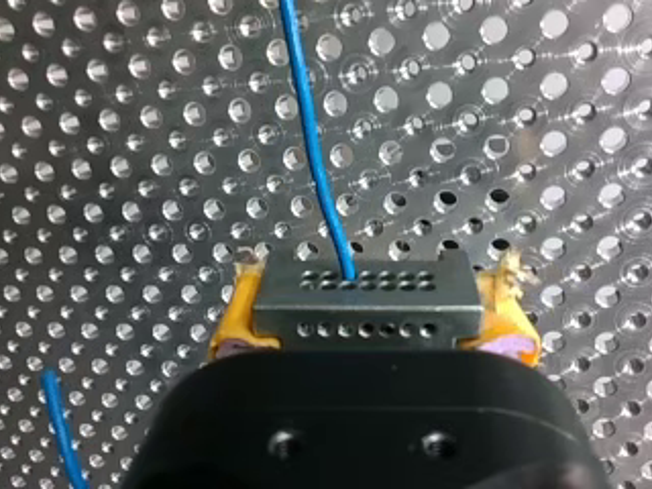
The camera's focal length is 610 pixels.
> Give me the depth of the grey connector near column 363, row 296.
11 cm.
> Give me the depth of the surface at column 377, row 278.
12 cm.
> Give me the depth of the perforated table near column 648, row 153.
21 cm.
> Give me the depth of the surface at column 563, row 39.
21 cm.
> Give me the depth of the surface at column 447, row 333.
11 cm.
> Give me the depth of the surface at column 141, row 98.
26 cm.
